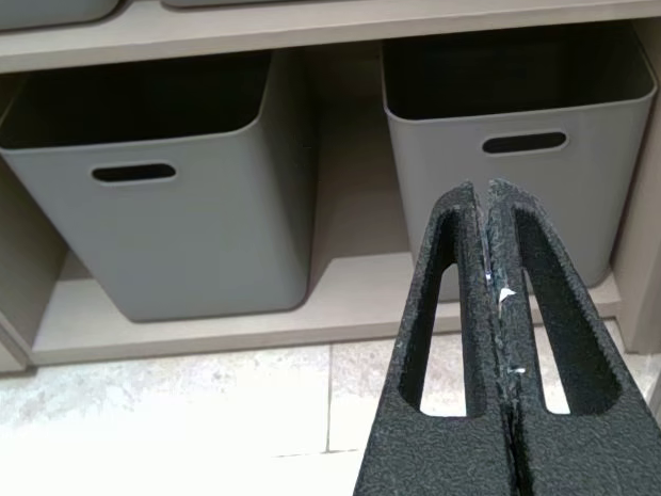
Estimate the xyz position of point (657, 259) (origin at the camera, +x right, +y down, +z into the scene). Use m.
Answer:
(0.333, 0.013, 0.673)

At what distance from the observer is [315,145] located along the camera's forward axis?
1010 millimetres

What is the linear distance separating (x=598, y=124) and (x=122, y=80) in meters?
0.599

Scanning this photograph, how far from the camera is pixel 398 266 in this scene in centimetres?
89.2

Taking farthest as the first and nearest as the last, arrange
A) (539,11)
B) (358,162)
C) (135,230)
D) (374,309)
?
(358,162) → (374,309) → (135,230) → (539,11)

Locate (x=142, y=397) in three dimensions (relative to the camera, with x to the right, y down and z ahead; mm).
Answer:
(-222, 178, 873)

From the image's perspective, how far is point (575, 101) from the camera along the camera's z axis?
841mm

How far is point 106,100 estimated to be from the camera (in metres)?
0.881

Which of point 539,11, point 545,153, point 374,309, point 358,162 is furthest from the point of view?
point 358,162

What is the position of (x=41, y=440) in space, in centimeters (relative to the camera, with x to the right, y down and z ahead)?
(-33.0, 22.1, 85.6)

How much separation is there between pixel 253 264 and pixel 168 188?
141mm

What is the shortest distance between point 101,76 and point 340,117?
1.200 feet

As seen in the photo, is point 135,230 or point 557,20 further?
point 135,230

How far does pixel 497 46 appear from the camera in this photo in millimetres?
825

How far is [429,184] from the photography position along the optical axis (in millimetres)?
675

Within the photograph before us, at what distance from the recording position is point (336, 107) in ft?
3.651

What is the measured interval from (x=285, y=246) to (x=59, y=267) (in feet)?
1.157

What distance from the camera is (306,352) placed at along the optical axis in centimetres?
87.8

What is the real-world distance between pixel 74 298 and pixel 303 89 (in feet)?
1.298

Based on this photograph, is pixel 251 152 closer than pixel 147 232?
Yes

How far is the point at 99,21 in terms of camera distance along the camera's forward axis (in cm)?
59.0

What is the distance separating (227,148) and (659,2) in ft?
1.287

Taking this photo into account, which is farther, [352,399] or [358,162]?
[358,162]
